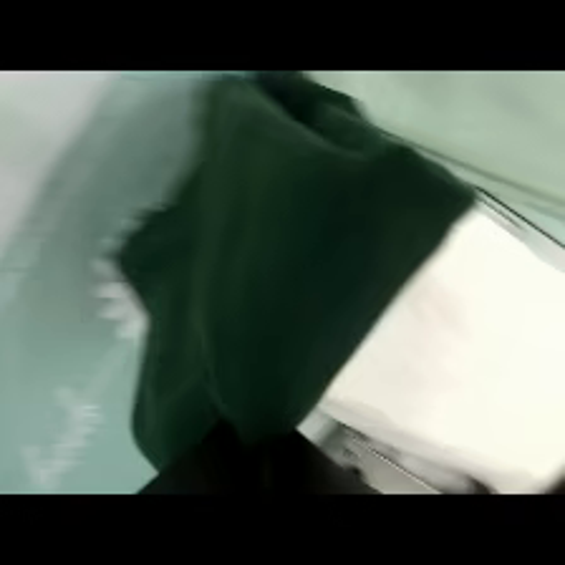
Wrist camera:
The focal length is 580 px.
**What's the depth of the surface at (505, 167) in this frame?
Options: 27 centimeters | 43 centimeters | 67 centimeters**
43 centimeters

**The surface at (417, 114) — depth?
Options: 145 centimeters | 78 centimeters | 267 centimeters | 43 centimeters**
43 centimeters

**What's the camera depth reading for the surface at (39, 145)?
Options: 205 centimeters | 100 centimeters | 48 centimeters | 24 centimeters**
48 centimeters

